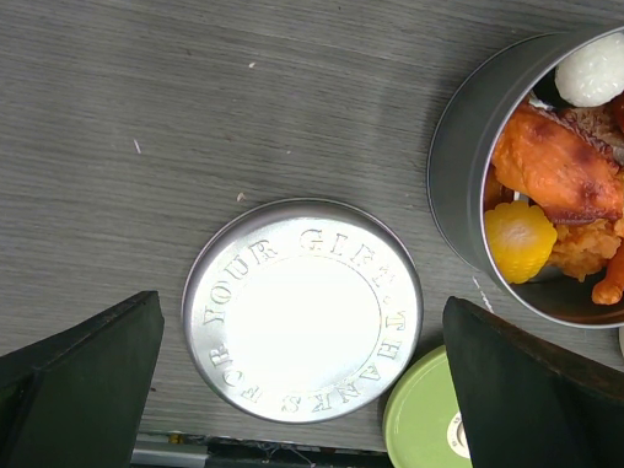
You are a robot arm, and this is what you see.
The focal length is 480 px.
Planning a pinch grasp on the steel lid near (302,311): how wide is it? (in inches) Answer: 5 in
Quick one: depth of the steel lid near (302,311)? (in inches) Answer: 10 in
